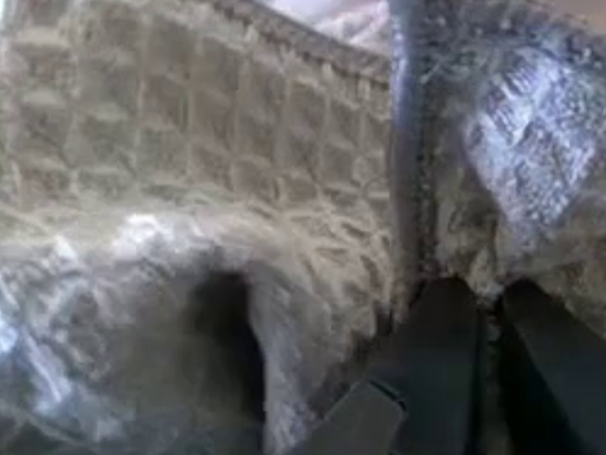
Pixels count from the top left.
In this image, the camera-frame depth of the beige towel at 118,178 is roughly eleven centimetres.
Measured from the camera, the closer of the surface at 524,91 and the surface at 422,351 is the surface at 422,351.
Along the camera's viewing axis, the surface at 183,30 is eleven centimetres out.
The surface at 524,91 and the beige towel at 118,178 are five centimetres apart.
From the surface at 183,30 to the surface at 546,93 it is five centimetres.
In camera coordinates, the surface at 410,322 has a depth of nine centimetres.
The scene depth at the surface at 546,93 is ten centimetres.
